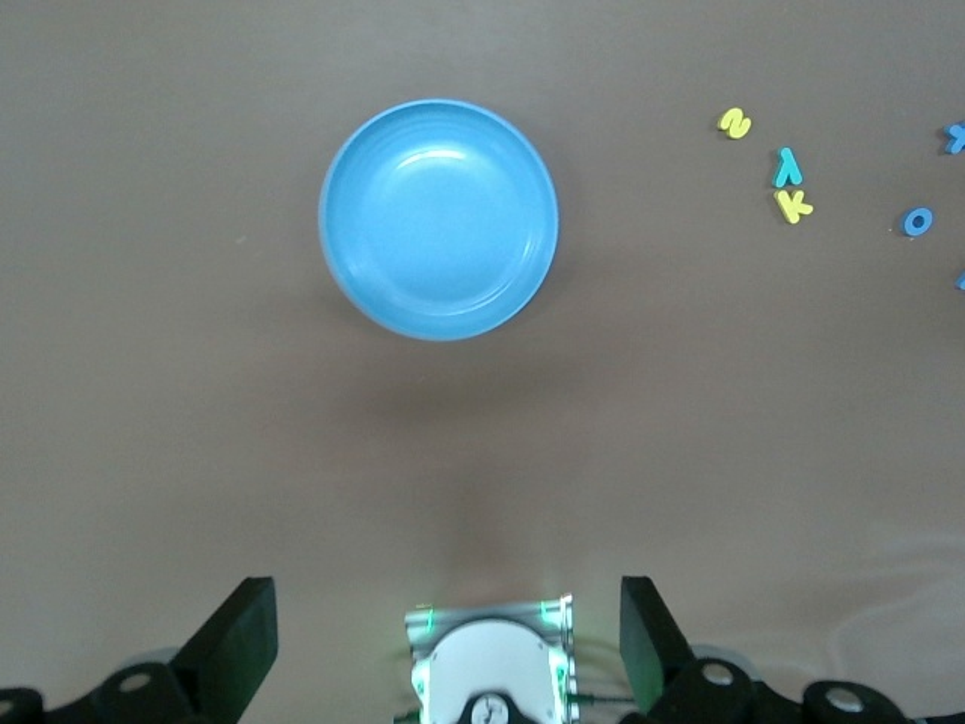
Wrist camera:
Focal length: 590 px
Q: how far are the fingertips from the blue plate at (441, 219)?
About 38.6 cm

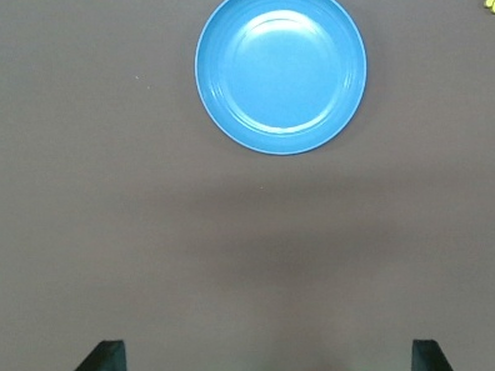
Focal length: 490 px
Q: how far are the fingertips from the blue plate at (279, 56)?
About 44.8 cm

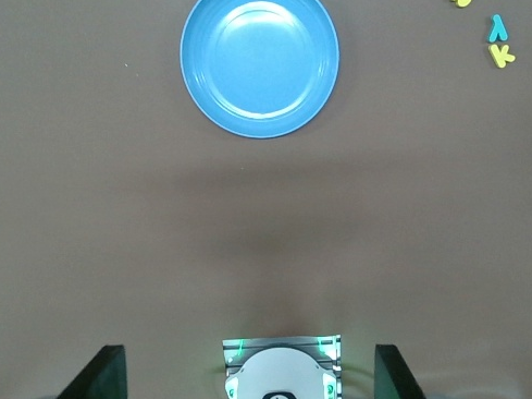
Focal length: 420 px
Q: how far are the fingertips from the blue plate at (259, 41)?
About 44.6 cm

